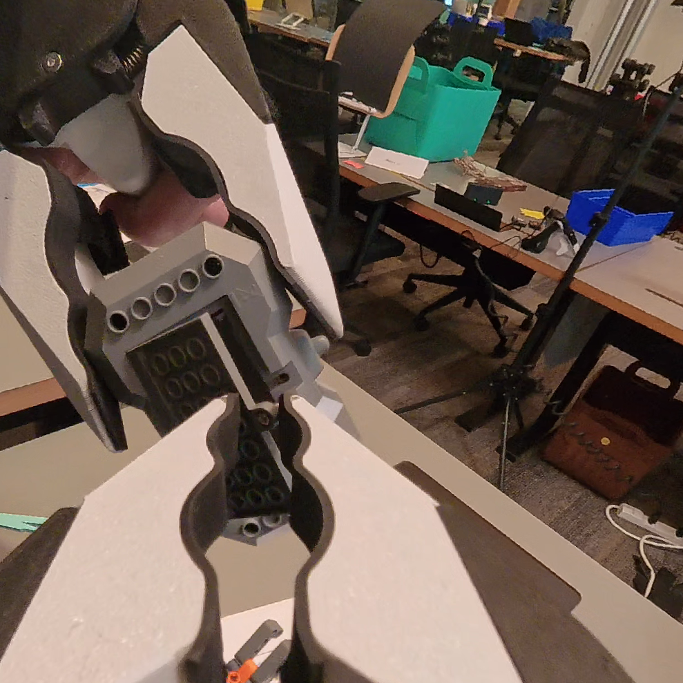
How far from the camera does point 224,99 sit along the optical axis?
0.18m

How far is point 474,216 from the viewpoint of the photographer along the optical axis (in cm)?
194.8

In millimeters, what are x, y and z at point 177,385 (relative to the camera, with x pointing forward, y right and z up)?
(168, -52, -15)

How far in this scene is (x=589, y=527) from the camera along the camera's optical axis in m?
1.87

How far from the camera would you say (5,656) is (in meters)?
0.06

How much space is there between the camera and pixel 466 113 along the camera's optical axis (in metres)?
2.47

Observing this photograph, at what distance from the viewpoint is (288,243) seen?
6.73 inches

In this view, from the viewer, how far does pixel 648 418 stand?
87.14 inches

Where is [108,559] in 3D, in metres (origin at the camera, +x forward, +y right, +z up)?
(0.074, -0.035, -0.033)

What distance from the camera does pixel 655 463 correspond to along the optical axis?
1.92 meters

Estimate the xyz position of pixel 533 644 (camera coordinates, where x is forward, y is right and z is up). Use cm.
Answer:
(6.9, 2.4, -3.9)

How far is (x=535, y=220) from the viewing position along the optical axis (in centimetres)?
212.3
